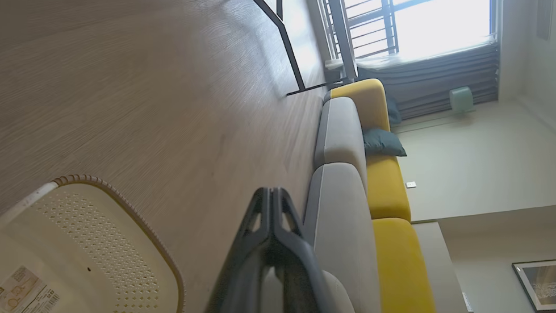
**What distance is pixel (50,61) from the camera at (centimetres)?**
49.3 centimetres

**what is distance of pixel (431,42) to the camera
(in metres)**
3.251 metres

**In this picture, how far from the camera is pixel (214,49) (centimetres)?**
104.7 centimetres

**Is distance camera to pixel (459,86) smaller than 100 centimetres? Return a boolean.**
false

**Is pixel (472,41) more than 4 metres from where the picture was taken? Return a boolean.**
false

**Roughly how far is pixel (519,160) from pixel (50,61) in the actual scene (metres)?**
3.194 metres

